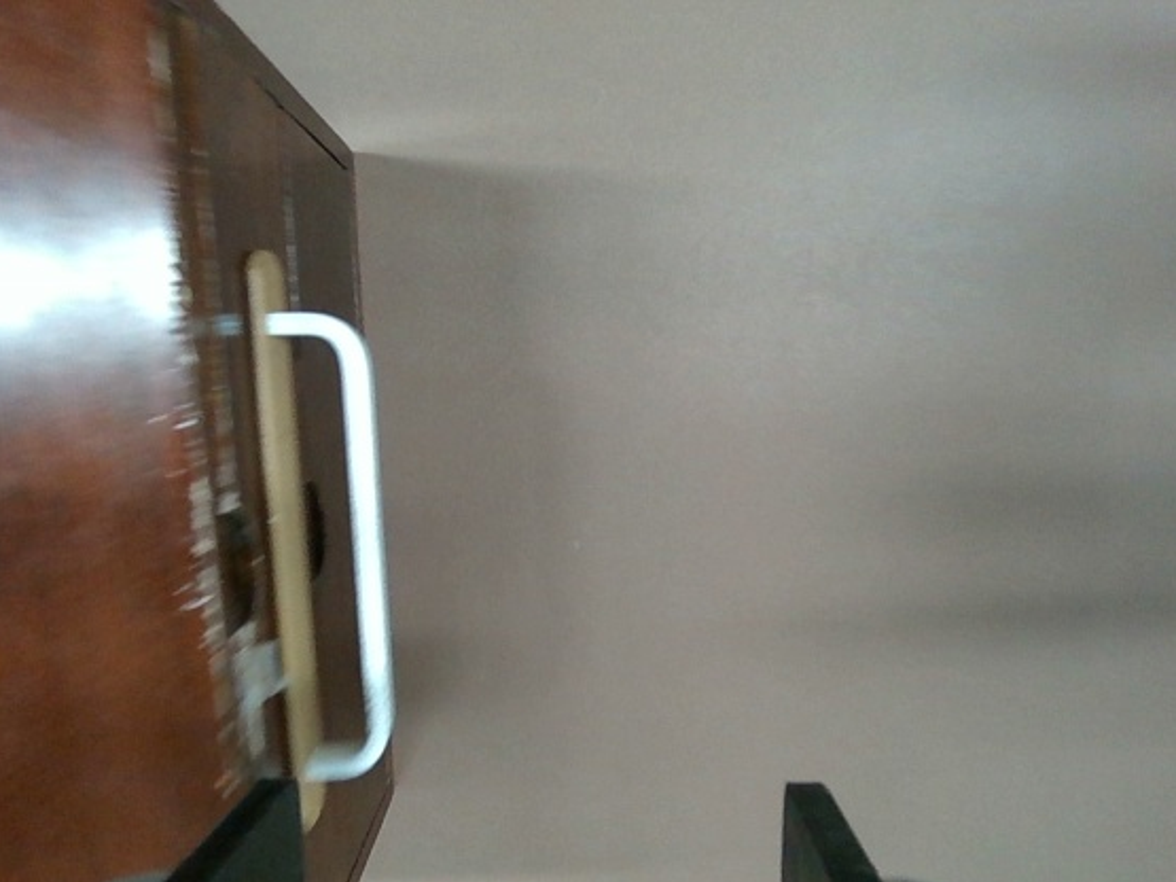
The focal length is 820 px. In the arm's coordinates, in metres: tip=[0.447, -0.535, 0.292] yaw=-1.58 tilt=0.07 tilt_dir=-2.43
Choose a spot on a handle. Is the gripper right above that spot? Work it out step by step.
Handle: pixel (335, 762)
Spot straight below the gripper: (550, 556)
Error right in the image ≈ -0.079 m
Error up in the image ≈ -0.044 m
Image right, in the arm's axes = (cos(yaw), sin(yaw)) = (cos(-1.58), sin(-1.58)) = (-0.009, -1.000)
Image up, in the arm's axes = (-sin(yaw), cos(yaw)) = (1.000, -0.009)
Move = error right × image right + error up × image up = -0.079 × (-0.009, -1.000) + (-0.044) × (1.000, -0.009) = (-0.043, 0.079) m
New position = tip + move = (0.447, -0.535) + (-0.043, 0.079) = (0.404, -0.456) m
Distance to move = √((-0.043)² + 0.079²) = 0.090 m
Lined up (within 0.02 m)? 0.090 ≥ 0.02, so no
